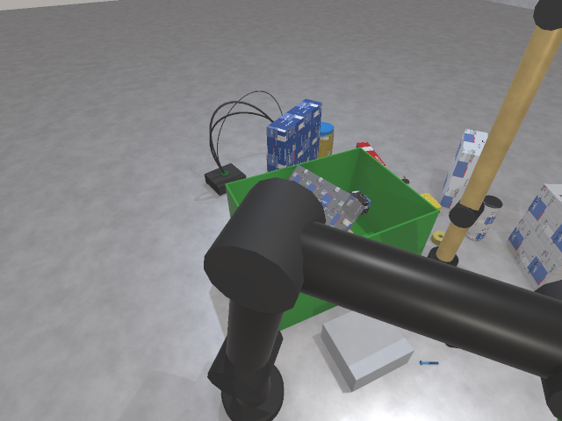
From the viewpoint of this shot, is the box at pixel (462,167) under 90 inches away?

yep

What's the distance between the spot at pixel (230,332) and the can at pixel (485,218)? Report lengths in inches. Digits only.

31

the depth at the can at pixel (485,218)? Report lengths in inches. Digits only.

35

